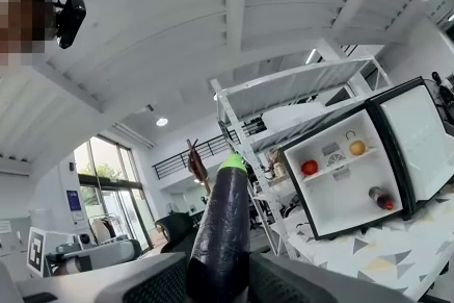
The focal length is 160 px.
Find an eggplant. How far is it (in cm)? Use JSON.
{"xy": [220, 247], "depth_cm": 10.2}
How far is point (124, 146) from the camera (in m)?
5.760
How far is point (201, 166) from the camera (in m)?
1.289
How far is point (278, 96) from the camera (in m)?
1.451
